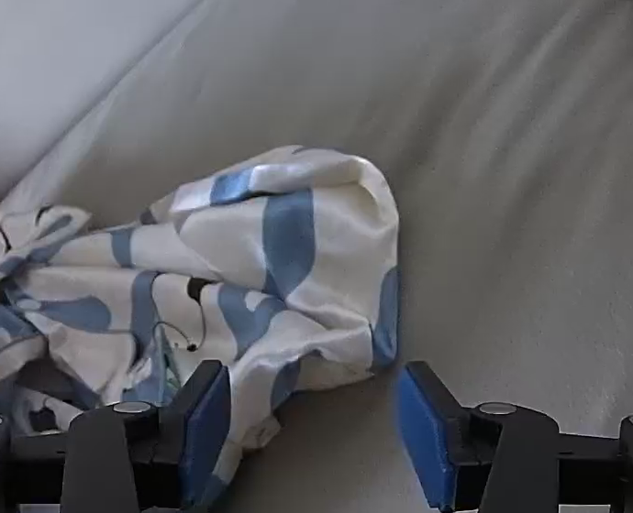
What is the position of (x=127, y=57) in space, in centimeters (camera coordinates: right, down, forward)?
(-17.6, -18.5, 60.4)

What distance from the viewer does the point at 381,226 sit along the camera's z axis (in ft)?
0.83

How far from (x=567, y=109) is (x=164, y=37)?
0.39 meters

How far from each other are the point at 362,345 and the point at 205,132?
0.23m

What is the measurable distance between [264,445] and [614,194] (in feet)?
0.52

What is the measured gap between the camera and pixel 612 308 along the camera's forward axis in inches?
7.45

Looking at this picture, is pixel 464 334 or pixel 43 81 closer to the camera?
pixel 464 334

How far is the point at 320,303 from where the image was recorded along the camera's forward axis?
0.834 ft

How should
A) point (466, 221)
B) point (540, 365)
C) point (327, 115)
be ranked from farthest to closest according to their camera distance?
point (327, 115) → point (466, 221) → point (540, 365)

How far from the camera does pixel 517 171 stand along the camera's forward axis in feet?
0.77

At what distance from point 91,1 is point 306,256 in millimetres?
440

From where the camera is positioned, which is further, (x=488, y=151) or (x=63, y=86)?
(x=63, y=86)

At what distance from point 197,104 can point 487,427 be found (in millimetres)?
381

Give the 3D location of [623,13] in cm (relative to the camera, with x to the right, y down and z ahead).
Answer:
(11.9, -9.3, 23.5)

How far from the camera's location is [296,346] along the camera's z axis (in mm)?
243

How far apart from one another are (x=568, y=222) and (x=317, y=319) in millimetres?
96

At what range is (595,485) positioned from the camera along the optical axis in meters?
0.09

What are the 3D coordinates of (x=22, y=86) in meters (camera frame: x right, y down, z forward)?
(-0.300, -0.172, 0.640)

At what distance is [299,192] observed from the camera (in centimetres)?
27.6

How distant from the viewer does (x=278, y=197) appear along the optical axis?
0.917 feet

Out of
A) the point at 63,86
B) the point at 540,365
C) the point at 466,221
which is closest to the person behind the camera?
the point at 540,365

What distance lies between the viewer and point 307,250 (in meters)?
0.27

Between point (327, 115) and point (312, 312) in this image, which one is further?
point (327, 115)
